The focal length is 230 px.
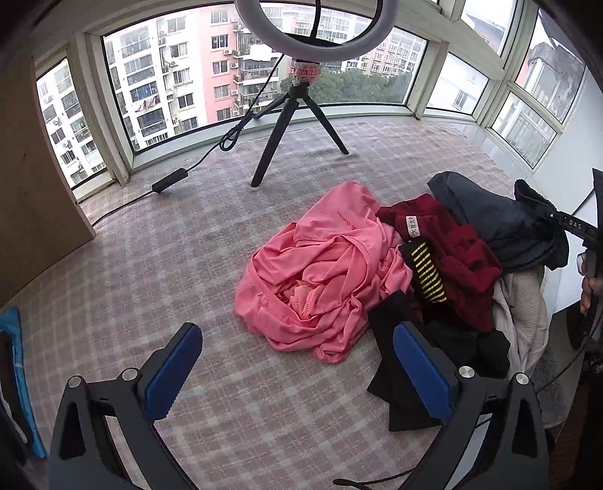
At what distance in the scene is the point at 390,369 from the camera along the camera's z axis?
0.224 meters

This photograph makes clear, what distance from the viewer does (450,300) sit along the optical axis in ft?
0.724

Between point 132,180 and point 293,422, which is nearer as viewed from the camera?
point 293,422

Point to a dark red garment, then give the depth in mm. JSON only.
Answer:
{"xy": [456, 257], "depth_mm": 235}

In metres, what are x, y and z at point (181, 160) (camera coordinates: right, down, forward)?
(-0.239, -0.195, 0.403)

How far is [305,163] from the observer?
0.420 m

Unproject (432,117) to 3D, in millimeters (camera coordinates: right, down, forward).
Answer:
(542, -556, 699)

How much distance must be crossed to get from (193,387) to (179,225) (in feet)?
0.762

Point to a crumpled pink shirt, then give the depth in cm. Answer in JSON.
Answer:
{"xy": [323, 271], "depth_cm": 26.8}

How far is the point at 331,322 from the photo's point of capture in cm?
24.5

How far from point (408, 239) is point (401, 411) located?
0.696 feet

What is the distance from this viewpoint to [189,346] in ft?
0.298

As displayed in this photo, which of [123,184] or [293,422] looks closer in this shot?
[293,422]

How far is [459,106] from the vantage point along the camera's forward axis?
0.777 meters

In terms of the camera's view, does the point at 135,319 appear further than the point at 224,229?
No

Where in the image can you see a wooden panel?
[33, 181]

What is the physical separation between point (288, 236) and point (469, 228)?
0.903 ft

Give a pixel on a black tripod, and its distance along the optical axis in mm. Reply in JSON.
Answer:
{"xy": [285, 119], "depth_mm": 329}

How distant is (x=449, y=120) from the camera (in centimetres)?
74.8

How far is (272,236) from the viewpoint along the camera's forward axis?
32.7cm

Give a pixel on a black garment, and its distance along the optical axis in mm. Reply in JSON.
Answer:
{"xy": [394, 380], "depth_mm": 216}

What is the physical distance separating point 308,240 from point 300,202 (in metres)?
0.097

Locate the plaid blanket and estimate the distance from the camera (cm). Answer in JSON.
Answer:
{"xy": [150, 287], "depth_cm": 26.7}
